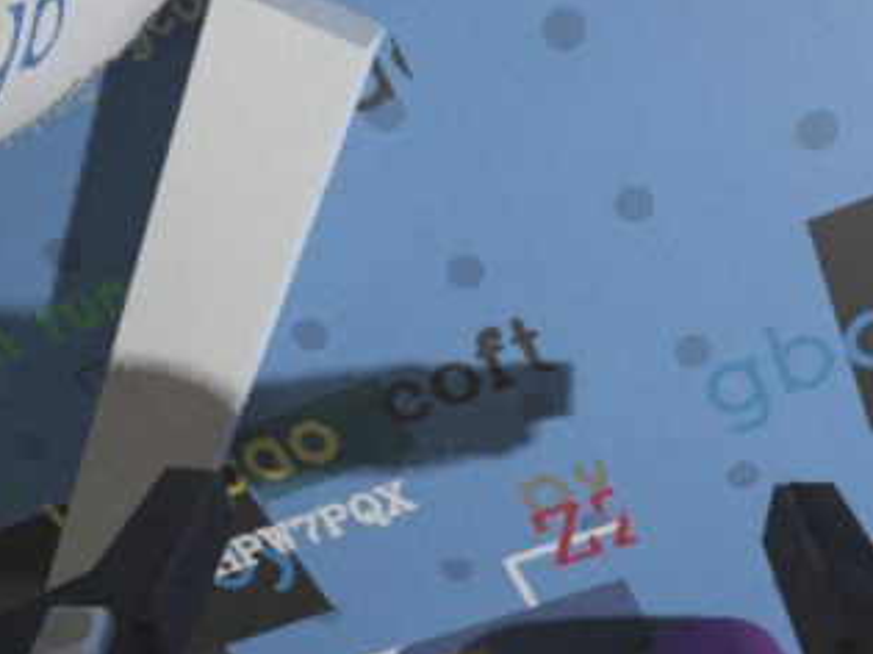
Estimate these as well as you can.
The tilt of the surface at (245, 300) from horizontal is 0 deg.
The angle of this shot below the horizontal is 60 deg.
